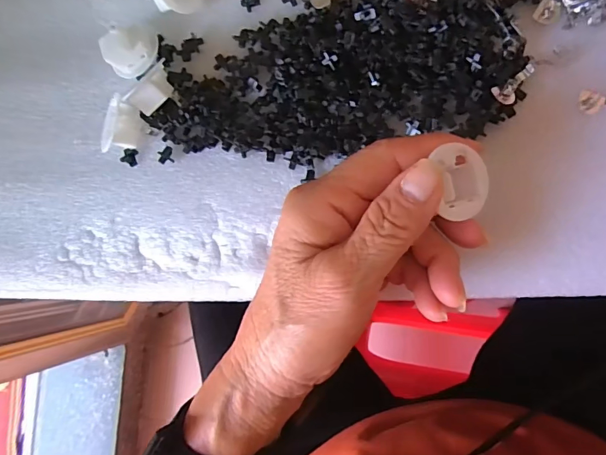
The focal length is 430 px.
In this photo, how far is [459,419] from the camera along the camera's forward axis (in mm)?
307

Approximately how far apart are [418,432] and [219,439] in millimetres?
181

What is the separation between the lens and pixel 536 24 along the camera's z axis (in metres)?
0.210

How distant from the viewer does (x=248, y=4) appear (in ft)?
0.817

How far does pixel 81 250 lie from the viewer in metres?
0.276

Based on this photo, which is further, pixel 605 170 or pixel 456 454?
pixel 456 454

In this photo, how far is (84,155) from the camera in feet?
0.906

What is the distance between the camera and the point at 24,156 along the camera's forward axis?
28.9 cm

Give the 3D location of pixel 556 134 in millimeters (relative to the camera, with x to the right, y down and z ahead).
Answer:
(129, -47, 206)

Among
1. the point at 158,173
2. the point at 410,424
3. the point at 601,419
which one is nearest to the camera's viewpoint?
the point at 158,173

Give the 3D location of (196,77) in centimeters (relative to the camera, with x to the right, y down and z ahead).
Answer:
(-5.9, -8.6, 25.6)

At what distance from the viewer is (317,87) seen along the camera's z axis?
0.228 m

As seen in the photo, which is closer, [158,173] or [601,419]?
[158,173]

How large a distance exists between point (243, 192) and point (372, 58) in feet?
0.331

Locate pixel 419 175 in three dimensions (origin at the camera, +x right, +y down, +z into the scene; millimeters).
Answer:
(46, -20, 165)

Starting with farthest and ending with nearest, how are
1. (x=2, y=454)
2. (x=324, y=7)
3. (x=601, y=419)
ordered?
(x=2, y=454), (x=601, y=419), (x=324, y=7)

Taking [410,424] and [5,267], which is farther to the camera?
[410,424]

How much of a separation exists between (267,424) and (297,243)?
0.082m

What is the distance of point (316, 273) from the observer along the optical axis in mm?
166

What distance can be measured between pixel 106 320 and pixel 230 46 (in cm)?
74.5

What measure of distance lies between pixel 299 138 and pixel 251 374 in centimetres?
12.2

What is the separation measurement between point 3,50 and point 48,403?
1002 mm

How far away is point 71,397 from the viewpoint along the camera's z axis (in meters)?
1.047
